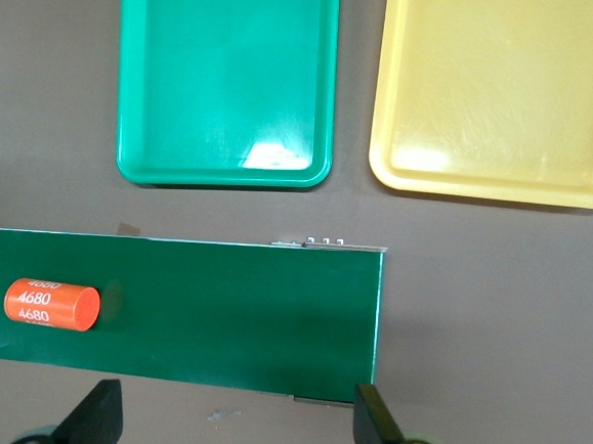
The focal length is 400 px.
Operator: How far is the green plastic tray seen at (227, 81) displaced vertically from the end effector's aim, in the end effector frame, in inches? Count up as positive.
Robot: 8.7
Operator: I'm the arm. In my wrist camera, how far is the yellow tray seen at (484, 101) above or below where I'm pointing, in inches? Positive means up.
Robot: 7.3
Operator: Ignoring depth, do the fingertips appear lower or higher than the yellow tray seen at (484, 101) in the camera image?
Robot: lower
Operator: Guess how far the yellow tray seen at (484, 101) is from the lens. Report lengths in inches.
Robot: 16.6
